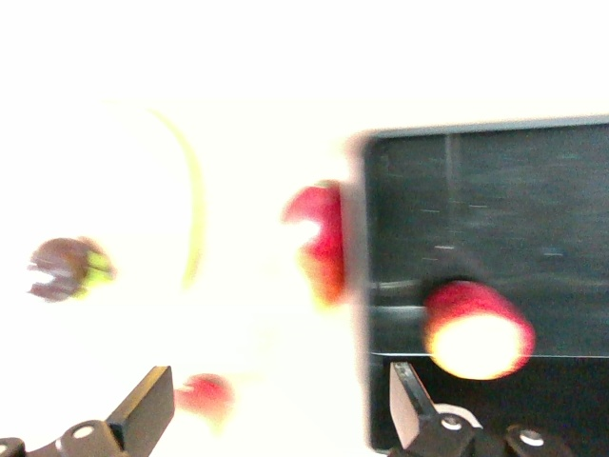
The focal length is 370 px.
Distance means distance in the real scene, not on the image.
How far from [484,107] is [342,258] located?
0.504 feet

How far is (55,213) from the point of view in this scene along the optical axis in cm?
34.8

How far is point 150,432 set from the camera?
129 mm

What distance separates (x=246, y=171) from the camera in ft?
1.017

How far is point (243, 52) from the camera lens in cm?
27.4

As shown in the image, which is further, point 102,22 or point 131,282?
point 131,282

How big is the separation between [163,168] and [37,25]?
5.47 inches

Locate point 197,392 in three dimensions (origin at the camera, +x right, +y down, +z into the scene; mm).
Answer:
(-113, 165, 377)

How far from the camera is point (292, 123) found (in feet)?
0.955

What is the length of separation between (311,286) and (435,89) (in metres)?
0.173

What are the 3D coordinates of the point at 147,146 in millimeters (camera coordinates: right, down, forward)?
(-136, -73, 310)

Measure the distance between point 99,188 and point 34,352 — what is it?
23.9 cm

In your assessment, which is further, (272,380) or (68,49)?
(272,380)

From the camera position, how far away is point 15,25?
285mm

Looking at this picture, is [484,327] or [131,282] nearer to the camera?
[484,327]

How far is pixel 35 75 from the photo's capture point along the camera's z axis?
0.298 m

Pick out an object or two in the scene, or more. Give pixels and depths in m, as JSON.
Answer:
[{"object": "box", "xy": [533, 189], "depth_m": 0.289}]

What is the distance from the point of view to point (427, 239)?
31.5cm
